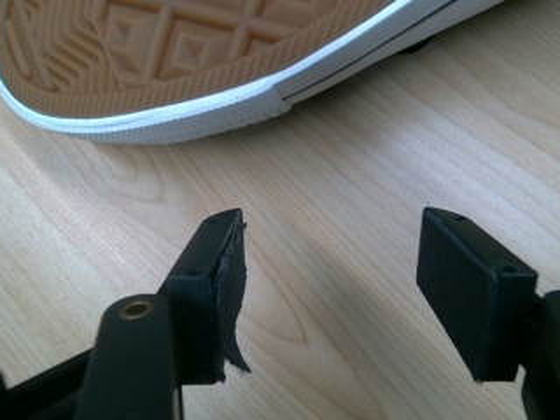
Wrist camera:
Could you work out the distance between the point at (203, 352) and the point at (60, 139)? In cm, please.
12.6

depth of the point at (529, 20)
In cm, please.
15.5

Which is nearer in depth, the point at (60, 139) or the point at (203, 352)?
point at (203, 352)

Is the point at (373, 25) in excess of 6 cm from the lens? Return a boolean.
true

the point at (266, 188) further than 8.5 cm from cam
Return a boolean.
true

